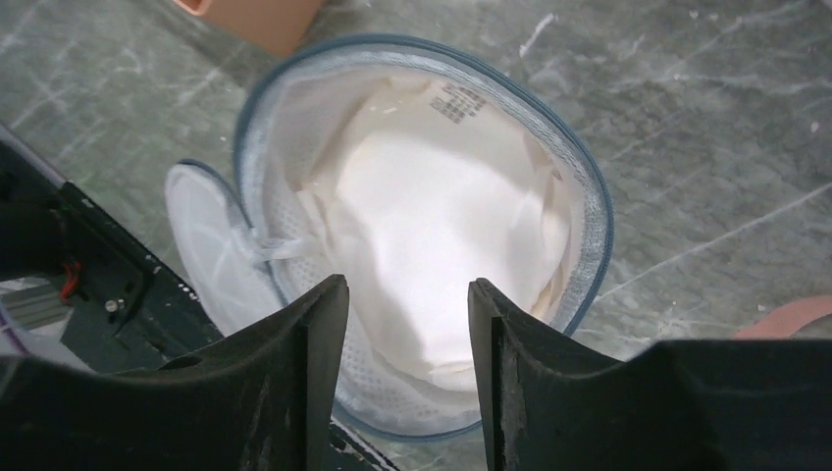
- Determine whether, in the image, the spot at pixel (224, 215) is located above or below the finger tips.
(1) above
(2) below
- (1) above
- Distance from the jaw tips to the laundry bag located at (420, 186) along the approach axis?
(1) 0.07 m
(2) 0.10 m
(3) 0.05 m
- (1) 0.07 m
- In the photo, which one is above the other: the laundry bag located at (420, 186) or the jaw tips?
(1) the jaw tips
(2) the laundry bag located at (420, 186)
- (2) the laundry bag located at (420, 186)
